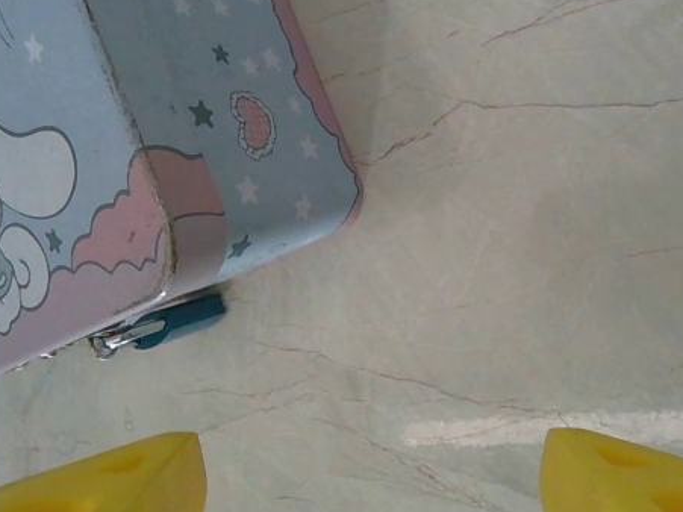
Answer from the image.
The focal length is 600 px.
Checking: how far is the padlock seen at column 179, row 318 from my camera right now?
It's roughly 20.4 centimetres from the lens.
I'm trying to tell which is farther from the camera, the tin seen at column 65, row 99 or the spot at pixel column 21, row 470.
The farther one is the spot at pixel column 21, row 470.
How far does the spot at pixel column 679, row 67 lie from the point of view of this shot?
I'd say 12.4 centimetres.
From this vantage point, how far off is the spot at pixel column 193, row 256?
The depth is 11.9 centimetres.
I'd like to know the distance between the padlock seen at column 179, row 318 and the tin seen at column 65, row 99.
Roughly 9.7 centimetres in a straight line.
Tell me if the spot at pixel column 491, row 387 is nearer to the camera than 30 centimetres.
yes
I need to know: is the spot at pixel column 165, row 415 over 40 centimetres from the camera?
no
